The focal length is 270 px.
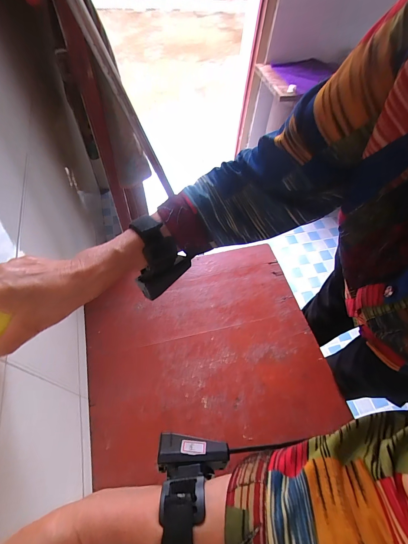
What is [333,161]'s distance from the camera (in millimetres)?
245

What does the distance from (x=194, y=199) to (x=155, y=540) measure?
0.294 m

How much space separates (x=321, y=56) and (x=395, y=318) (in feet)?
6.985

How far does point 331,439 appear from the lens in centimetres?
22.9

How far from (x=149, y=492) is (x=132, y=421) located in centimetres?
46.3

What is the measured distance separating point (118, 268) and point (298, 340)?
63.2cm

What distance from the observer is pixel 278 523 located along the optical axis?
0.193m

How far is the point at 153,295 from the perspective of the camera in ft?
1.113

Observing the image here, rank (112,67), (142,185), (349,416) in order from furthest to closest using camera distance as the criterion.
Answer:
1. (142,185)
2. (349,416)
3. (112,67)

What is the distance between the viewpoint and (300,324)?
787 millimetres

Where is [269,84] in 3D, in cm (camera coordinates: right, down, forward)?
(30.5, -86.7, 125.7)

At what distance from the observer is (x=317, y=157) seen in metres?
0.244

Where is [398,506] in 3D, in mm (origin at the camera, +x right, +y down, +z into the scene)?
(131, 158, 183)

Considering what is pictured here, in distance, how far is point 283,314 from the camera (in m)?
0.802

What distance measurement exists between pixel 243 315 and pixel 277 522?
60.7 centimetres

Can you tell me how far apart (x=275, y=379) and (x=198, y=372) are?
0.199 m

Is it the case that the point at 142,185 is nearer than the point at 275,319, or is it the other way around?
the point at 275,319

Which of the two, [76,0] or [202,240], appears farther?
[76,0]

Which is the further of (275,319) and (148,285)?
(275,319)

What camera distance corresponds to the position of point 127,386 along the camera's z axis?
0.682m

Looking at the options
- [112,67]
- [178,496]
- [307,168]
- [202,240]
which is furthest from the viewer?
[112,67]

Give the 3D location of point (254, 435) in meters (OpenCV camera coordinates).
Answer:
(0.117, 0.381, 0.631)

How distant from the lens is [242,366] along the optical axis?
0.714 m
